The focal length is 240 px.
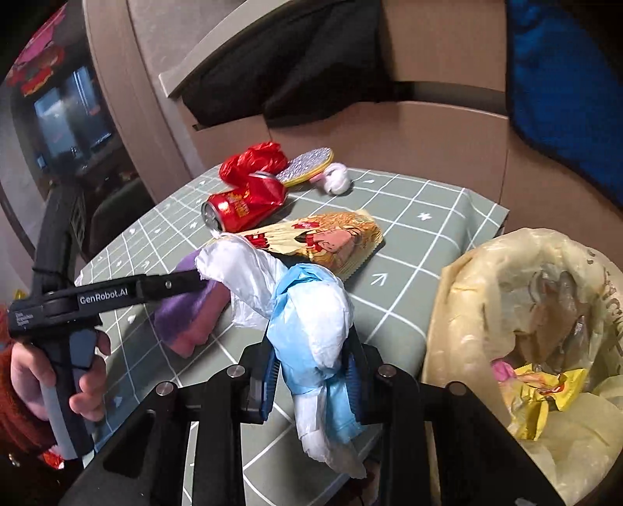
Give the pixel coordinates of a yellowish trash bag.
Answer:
(525, 323)

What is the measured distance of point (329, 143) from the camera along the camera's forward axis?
0.367 meters

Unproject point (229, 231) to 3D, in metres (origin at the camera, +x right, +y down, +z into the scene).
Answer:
(-0.089, -0.036, 0.255)

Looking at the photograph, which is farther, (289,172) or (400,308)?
(289,172)

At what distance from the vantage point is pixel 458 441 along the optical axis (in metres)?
0.044

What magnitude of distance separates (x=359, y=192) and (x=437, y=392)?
26.6 cm

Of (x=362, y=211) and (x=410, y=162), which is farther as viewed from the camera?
(x=410, y=162)

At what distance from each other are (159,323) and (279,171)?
284mm

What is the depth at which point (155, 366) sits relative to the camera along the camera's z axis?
172 mm

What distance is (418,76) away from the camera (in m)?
0.196

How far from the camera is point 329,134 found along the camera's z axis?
1.159 ft

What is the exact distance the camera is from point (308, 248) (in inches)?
6.15

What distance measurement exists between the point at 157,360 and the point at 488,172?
0.411 meters

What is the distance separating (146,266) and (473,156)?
0.464 meters

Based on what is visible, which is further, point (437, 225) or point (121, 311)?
point (121, 311)

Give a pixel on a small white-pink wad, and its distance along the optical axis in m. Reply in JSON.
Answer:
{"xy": [336, 180], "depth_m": 0.287}

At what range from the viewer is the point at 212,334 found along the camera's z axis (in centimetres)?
18.8

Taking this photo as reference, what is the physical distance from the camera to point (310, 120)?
346 mm

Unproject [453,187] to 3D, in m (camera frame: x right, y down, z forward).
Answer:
(0.184, -0.099, 0.257)

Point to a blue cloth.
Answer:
[564,78]
